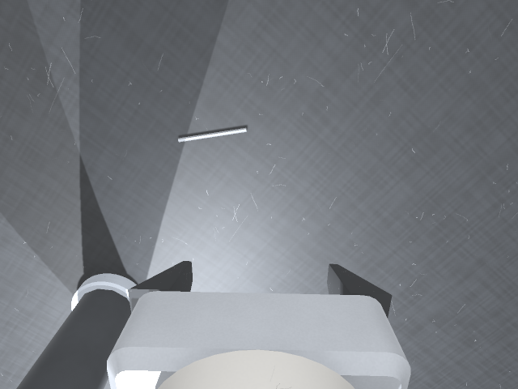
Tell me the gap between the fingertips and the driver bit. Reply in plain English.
It's 209 mm.
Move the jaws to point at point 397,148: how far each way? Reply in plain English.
About 150 mm to the right and 21 mm up.
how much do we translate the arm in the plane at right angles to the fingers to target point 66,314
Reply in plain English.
Roughly 262 mm to the left and 206 mm down.
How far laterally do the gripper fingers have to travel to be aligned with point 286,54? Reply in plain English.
I'd say 25 mm to the right.
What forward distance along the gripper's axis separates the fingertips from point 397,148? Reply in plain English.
Approx. 206 mm.
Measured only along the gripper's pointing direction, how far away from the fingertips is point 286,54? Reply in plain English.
Point 286,54: 204 mm.
